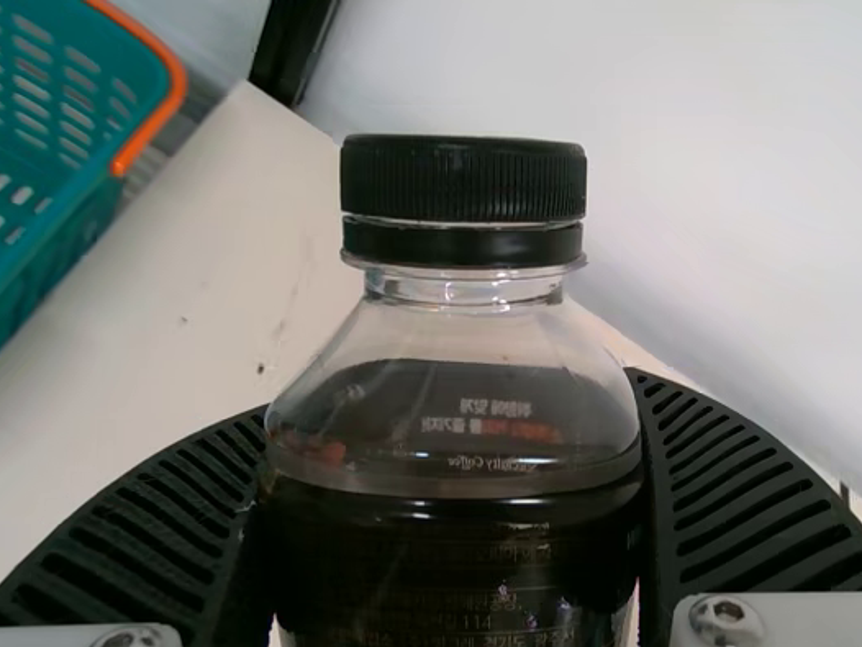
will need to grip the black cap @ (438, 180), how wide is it 1.7 centimetres.
